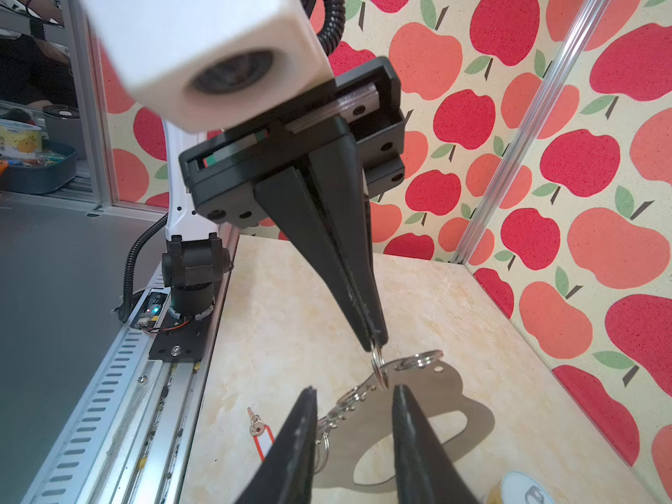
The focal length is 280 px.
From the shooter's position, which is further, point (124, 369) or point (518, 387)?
point (518, 387)

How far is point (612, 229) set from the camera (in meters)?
0.560

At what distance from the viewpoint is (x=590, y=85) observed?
622 millimetres

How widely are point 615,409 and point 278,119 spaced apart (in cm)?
78.8

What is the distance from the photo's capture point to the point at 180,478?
33.9 centimetres

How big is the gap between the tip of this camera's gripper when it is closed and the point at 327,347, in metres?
0.445

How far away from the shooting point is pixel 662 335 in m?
0.477

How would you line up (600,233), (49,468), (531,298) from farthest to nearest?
1. (531,298)
2. (600,233)
3. (49,468)

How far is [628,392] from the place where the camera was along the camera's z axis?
1.684 feet

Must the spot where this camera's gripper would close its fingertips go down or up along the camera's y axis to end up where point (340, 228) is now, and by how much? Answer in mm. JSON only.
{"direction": "up", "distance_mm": 56}

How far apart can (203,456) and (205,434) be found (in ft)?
0.077

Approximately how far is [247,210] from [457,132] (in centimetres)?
77.2

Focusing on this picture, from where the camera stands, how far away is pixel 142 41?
0.043 m

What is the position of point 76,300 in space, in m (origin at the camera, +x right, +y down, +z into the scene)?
(-0.410, 0.070, 0.480)

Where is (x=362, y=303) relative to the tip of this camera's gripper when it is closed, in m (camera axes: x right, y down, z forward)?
(0.006, -0.027, 0.018)

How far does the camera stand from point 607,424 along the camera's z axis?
21.28 inches

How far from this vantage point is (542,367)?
622 millimetres

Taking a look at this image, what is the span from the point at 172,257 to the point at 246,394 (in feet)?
0.690

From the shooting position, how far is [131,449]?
1.143ft

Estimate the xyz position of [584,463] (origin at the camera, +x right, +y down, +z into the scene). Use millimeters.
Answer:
(420, 334, 462)

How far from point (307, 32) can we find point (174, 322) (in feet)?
1.684

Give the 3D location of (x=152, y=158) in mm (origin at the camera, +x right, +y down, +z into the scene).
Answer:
(-422, -205, 675)

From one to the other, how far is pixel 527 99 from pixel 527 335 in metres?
0.599

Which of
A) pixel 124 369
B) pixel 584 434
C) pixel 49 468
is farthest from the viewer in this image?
pixel 584 434

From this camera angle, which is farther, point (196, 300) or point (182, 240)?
point (196, 300)

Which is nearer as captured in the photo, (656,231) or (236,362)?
(236,362)

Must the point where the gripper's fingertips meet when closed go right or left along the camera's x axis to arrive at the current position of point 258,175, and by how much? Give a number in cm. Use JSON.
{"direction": "left", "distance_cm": 3.6}
